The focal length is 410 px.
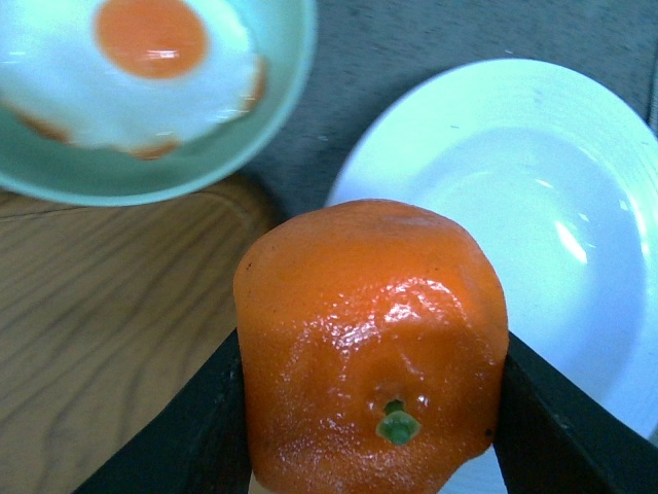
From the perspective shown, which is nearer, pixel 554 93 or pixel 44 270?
pixel 44 270

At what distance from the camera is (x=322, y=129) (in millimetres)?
200

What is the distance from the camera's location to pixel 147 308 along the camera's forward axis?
166 mm

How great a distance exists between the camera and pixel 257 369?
0.076m

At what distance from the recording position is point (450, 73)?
0.596 feet

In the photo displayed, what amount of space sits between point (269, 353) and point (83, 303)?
4.73 inches

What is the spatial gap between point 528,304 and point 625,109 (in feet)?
0.375

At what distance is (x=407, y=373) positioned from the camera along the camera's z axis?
0.075 meters

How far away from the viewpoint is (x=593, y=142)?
21.5 cm

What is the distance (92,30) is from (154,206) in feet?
0.220

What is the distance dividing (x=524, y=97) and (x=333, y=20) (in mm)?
102

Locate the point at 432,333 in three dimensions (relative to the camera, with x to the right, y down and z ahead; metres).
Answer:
(0.019, 0.015, 0.075)

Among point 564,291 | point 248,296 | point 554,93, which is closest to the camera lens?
point 248,296

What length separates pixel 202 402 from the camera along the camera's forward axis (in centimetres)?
6.8

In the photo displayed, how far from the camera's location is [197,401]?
6.9 centimetres

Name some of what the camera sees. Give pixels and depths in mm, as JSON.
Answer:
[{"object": "fried egg", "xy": [155, 61], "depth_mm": 156}, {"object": "orange", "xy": [370, 351], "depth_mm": 74}]

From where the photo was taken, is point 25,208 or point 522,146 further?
point 522,146

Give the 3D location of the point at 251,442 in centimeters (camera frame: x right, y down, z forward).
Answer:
(-1.5, 3.7, 7.9)
